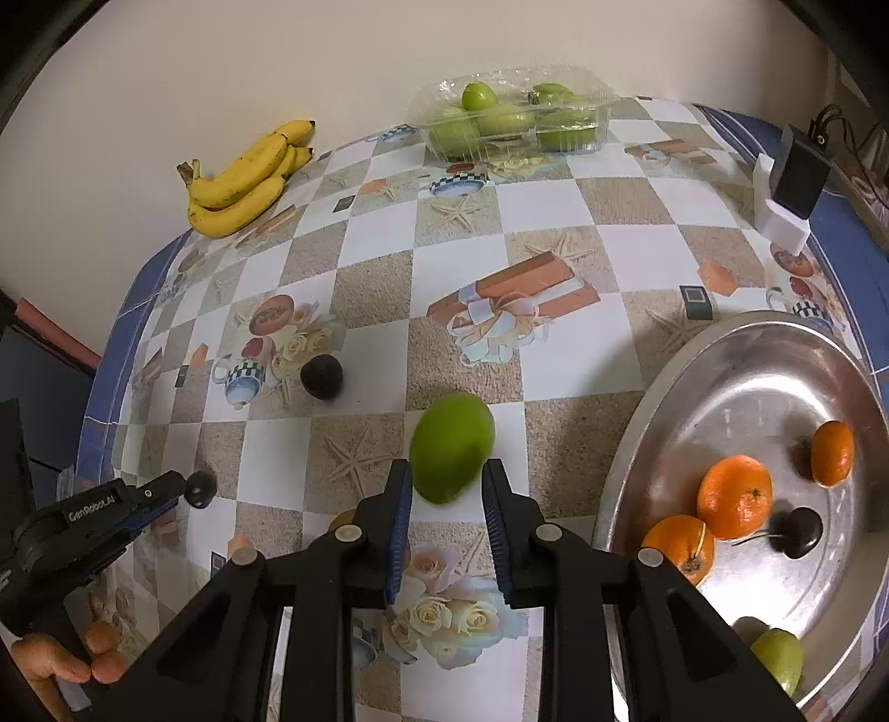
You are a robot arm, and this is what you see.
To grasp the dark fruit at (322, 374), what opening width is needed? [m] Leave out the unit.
0.027

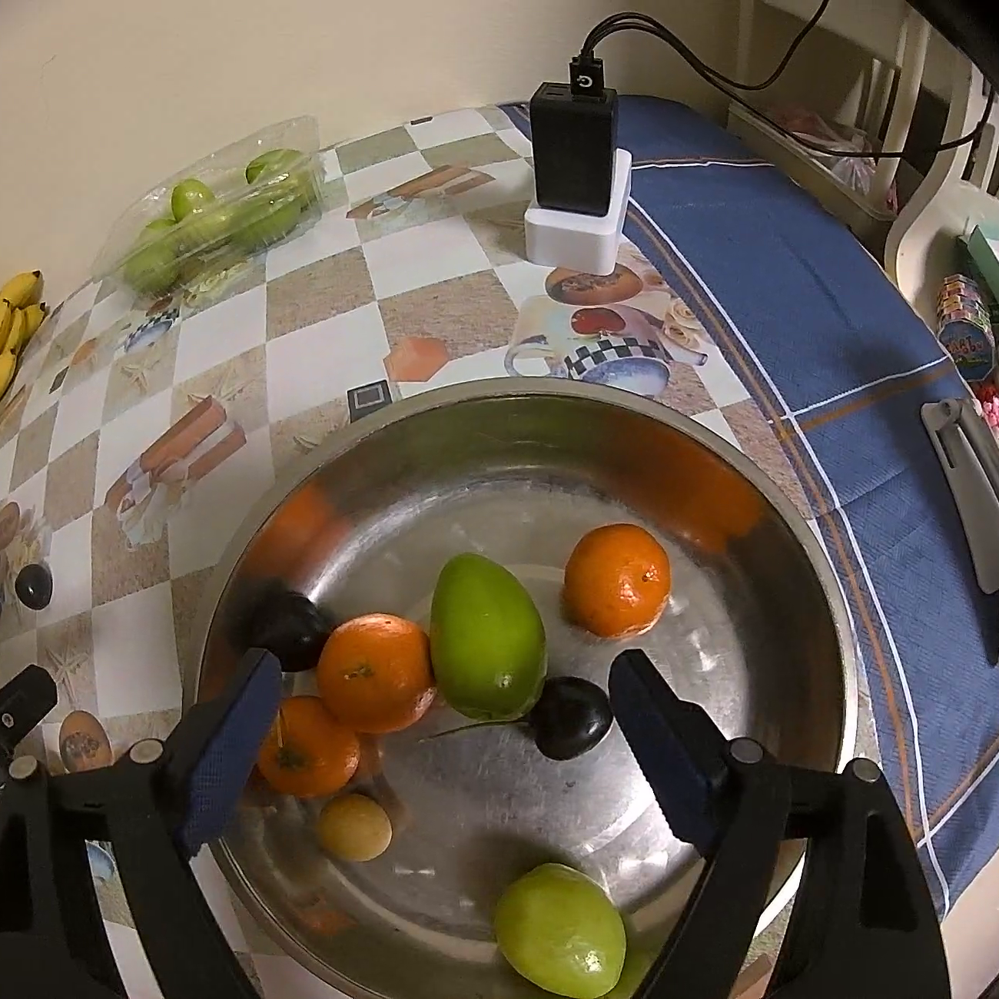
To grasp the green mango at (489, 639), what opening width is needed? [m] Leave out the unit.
0.035

